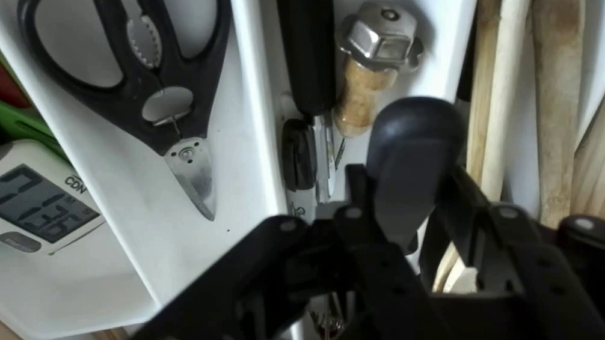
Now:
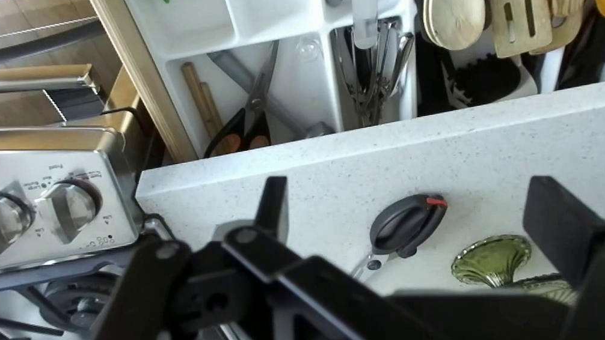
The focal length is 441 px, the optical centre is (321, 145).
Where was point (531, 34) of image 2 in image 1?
hidden
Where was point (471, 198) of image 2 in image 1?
out of view
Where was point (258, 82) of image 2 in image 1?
hidden
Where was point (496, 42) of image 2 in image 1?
hidden
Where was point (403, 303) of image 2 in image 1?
on the gripper
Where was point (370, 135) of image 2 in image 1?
out of view
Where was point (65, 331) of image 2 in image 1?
out of view
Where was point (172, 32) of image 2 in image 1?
[61, 287]
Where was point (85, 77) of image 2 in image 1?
out of view
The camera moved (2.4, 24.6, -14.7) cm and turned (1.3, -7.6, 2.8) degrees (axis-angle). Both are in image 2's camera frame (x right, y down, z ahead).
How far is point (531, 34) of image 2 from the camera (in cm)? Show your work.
Same point in image 1: hidden, so can't triangulate
Depth ≈ 48.8 cm
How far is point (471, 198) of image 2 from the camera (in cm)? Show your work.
Same point in image 1: out of view, so can't triangulate
Depth ≈ 52.6 cm
